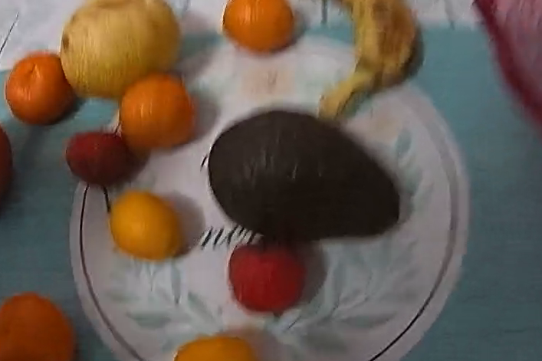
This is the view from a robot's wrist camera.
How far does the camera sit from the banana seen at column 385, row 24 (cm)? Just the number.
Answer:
23.0
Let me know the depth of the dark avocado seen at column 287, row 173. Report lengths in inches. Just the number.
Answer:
6.9
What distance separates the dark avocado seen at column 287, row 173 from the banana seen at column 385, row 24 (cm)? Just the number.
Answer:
11.4
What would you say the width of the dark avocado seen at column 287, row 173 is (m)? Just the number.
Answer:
0.070
